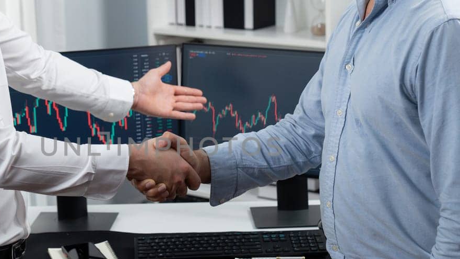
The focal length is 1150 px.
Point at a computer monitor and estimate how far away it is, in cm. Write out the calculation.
Location: (92, 126)
Endpoints: (35, 231), (138, 47)
Size in pixels = √((138 - 35)² + (231 - 47)²) = 211 px
Actual size ≈ 49.1 cm
Depth = focal length · actual size / size in pixels = 1150 · 49.1 / 211 = 267.6 cm
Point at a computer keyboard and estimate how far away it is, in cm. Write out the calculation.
Location: (228, 245)
Endpoints: (135, 248), (324, 243)
Size in pixels = √((324 - 135)² + (248 - 243)²) = 189 px
Actual size ≈ 39.8 cm
Depth = focal length · actual size / size in pixels = 1150 · 39.8 / 189 = 242.2 cm
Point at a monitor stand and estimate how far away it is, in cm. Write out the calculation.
Location: (72, 218)
Endpoints: (35, 220), (117, 214)
Size in pixels = √((117 - 35)² + (220 - 214)²) = 82 px
Actual size ≈ 19.3 cm
Depth = focal length · actual size / size in pixels = 1150 · 19.3 / 82 = 270.7 cm
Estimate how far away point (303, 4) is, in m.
3.211
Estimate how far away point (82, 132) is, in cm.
271.0
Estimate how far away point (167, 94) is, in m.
2.488
